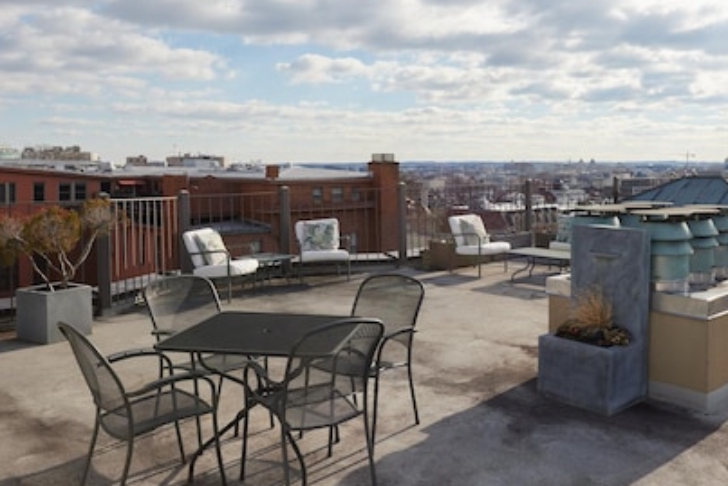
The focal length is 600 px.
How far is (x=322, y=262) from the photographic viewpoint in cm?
972

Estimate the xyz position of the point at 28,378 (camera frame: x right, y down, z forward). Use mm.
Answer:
(-2691, 1071, 5220)

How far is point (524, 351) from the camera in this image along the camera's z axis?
214 inches

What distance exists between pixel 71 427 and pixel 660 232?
4.12 m

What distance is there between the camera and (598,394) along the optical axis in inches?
155

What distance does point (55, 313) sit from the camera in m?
6.23

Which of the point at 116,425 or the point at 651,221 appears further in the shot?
the point at 651,221

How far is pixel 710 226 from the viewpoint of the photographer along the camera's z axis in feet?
13.9

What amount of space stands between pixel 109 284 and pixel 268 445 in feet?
13.9

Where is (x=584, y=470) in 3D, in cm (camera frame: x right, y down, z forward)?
(119, 122, 325)

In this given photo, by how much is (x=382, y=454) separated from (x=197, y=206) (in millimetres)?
29933

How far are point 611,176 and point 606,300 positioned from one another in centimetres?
839

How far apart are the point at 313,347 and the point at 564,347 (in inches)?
78.8

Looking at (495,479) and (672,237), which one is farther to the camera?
(672,237)

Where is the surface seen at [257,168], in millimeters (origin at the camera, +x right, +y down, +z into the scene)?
(-8383, -6015, 48388)

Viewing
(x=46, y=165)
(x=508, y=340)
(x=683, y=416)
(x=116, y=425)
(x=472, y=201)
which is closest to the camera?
(x=116, y=425)

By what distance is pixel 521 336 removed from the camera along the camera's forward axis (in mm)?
5885

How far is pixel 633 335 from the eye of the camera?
411cm

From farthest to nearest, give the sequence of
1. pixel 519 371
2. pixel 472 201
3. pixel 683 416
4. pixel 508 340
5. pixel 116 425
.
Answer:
pixel 472 201 > pixel 508 340 > pixel 519 371 > pixel 683 416 > pixel 116 425

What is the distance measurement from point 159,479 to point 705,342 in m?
3.42

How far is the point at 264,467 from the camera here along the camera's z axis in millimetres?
3523

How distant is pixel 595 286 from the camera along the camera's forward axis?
4.27 meters

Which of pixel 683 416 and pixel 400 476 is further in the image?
pixel 683 416
